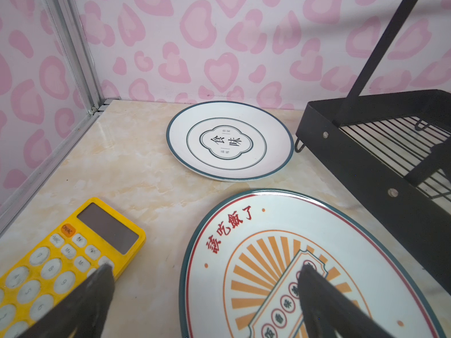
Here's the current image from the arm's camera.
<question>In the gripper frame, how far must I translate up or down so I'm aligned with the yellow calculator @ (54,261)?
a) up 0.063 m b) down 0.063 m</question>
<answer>b</answer>
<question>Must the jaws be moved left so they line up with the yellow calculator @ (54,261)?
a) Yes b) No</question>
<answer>a</answer>
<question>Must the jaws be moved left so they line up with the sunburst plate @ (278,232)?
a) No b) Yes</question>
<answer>a</answer>
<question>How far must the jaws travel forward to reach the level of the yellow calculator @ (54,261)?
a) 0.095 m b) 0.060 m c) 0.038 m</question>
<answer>b</answer>
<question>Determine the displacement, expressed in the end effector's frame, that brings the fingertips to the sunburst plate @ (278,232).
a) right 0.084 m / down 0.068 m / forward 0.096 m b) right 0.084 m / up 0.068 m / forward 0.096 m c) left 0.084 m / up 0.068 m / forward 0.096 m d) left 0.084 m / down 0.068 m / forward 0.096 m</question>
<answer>a</answer>
